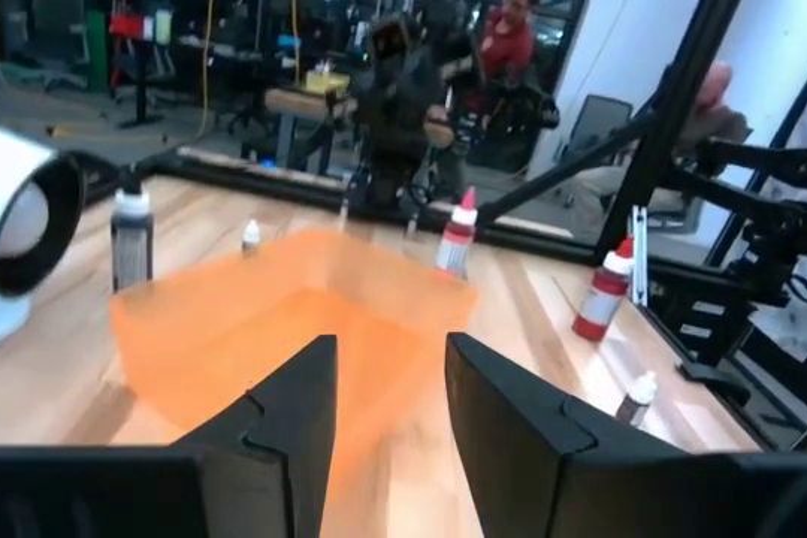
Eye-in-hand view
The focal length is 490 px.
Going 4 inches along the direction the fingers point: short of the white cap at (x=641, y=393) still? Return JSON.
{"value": true}

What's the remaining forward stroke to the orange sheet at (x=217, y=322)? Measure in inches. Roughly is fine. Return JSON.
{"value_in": 11}

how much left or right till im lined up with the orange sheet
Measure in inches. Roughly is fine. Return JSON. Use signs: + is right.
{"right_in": -5}

